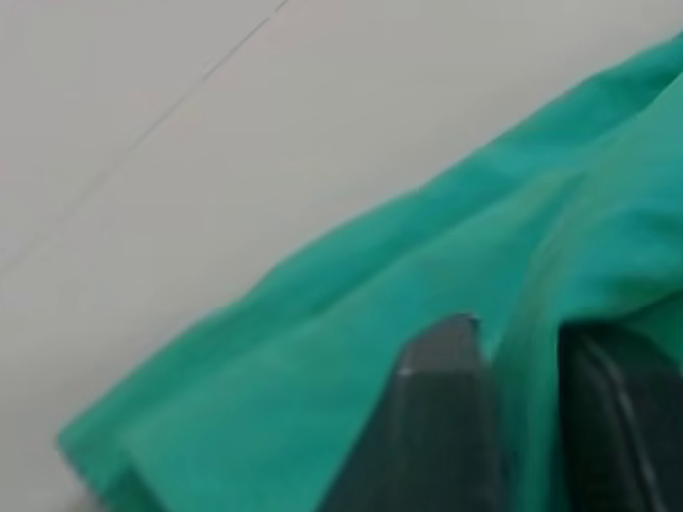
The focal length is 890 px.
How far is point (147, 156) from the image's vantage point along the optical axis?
254 mm

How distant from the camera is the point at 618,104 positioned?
0.197 m

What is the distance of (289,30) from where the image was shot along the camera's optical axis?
0.930ft

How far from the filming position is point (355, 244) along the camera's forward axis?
0.610ft

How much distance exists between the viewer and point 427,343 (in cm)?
7.8

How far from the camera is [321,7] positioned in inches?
11.39

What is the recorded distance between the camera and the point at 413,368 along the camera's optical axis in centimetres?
7.4

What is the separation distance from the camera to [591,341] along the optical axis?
76 mm

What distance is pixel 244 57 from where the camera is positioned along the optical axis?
27.8 centimetres

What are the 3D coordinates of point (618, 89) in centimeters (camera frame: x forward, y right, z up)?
(20.0, 6.4, 3.8)
